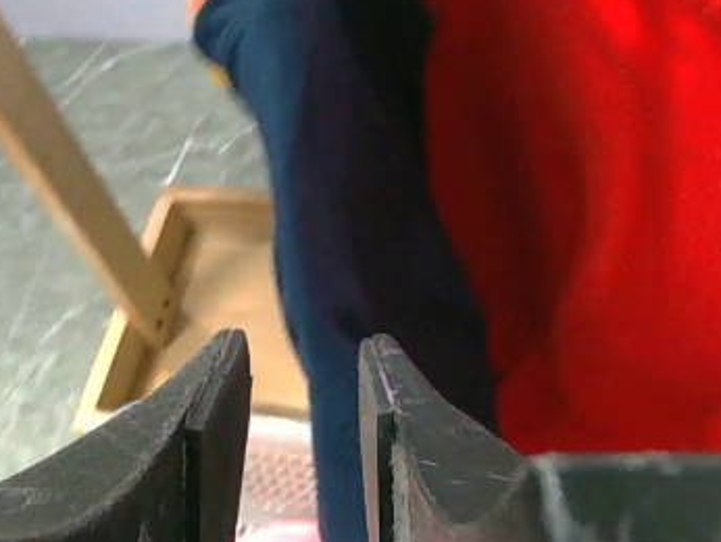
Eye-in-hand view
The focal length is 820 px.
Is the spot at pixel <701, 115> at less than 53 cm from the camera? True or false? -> true
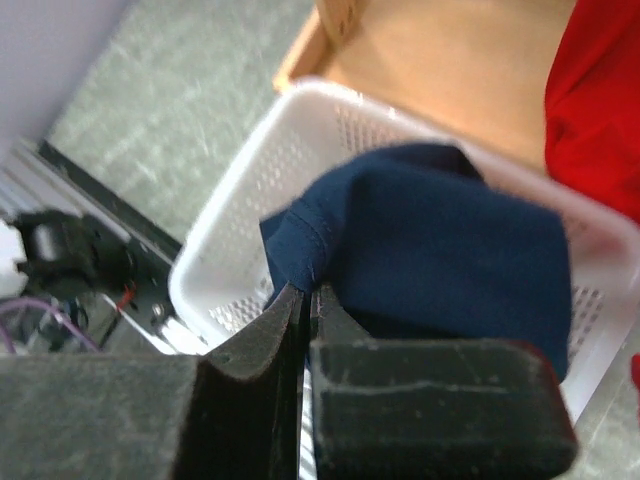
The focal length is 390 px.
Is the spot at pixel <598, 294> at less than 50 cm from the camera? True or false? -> true
